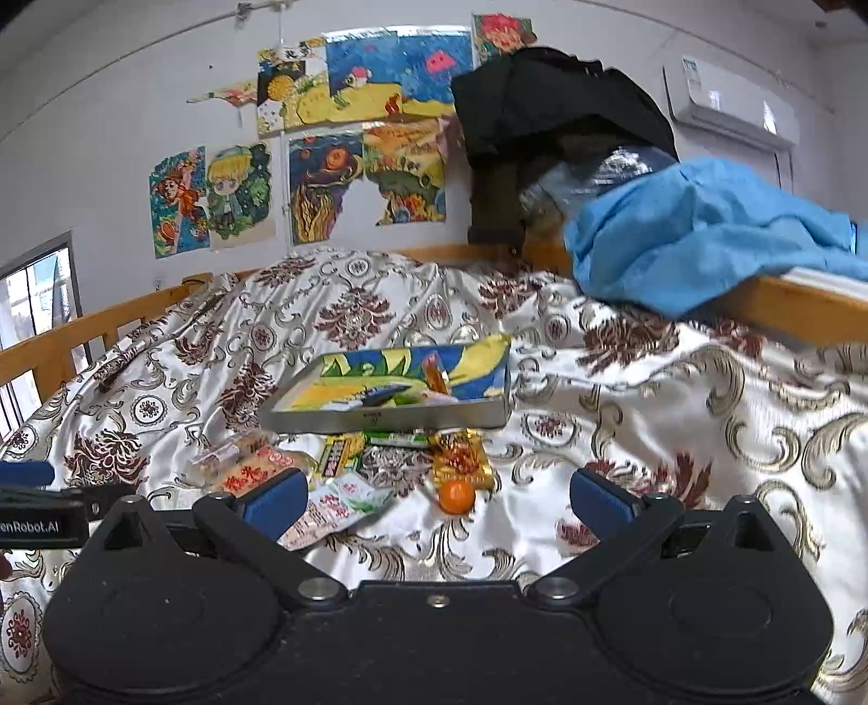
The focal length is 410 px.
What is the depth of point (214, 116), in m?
1.076
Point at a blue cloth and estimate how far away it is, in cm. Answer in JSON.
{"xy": [676, 236], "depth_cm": 48.4}
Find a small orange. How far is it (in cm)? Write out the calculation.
Pixel: (456, 495)
Edge pixels: (438, 497), (474, 497)
Size in pixels = 474 − 438 = 36 px
Real size ≈ 3.4 cm
Depth = focal length × real size / size in pixels = 410 × 3.4 / 36 = 38.7 cm
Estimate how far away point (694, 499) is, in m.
0.284
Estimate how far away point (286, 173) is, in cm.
119.4
